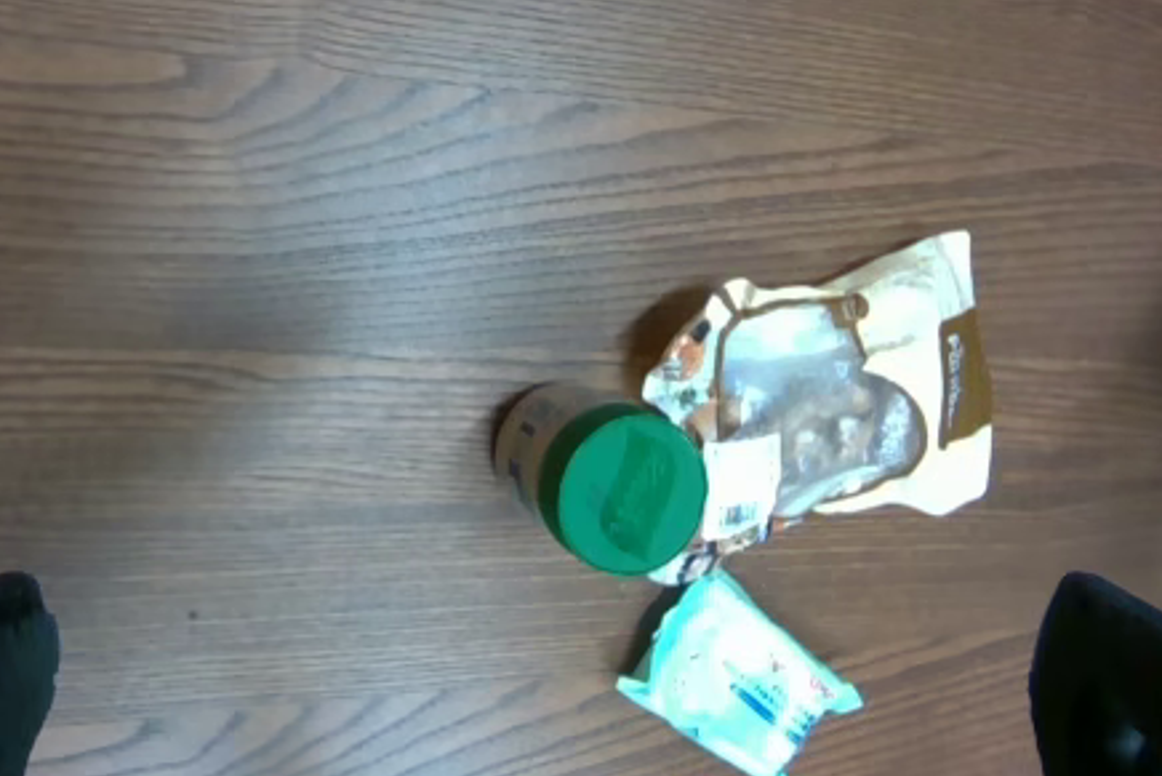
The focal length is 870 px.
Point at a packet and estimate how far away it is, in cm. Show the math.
Location: (731, 681)
Edge pixels: (693, 738), (785, 634)
Apparent size = √((785 − 693)² + (738 − 634)²) = 139 px
True size ≈ 7.0 cm
Depth = focal length × true size ÷ apparent size = 870 × 7.0 ÷ 139 = 43.8 cm
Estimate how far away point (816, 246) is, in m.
0.454
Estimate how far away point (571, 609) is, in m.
0.429
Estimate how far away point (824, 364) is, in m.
0.429
